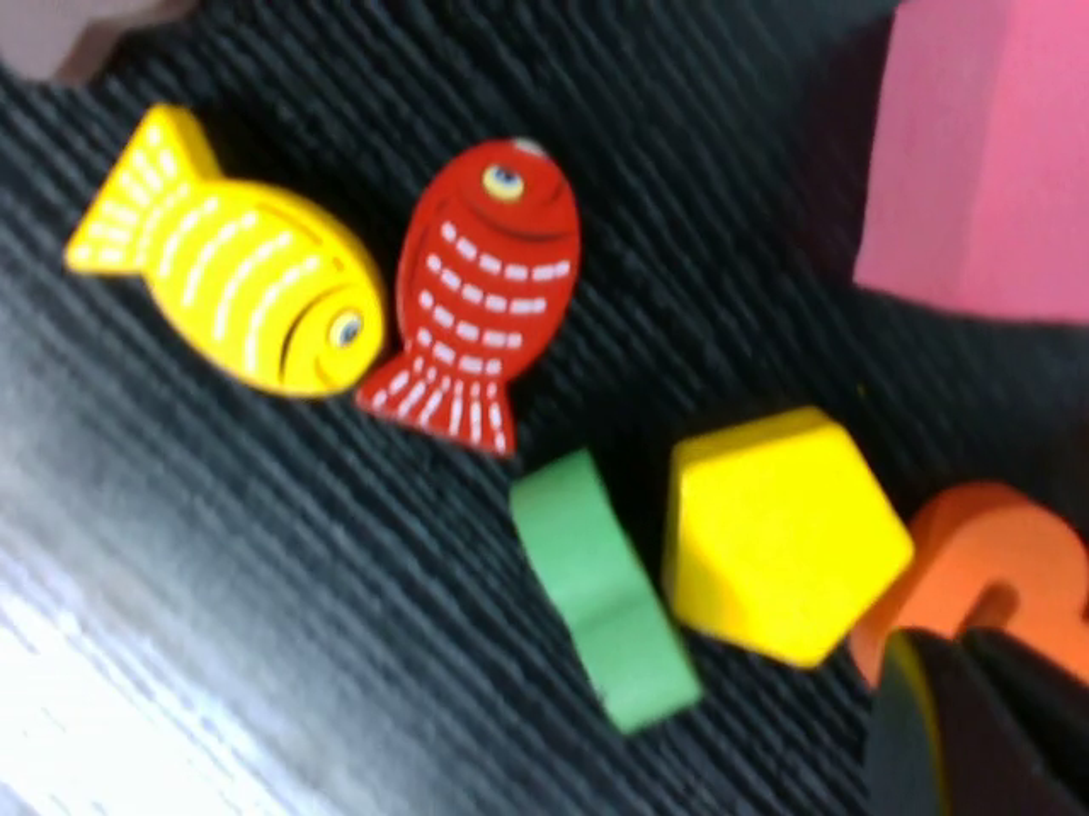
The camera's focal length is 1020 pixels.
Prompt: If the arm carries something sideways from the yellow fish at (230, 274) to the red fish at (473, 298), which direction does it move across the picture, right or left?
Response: right

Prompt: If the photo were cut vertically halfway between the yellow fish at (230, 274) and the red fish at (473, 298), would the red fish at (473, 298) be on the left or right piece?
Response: right

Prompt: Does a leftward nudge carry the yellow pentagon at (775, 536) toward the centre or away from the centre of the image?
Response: toward the centre

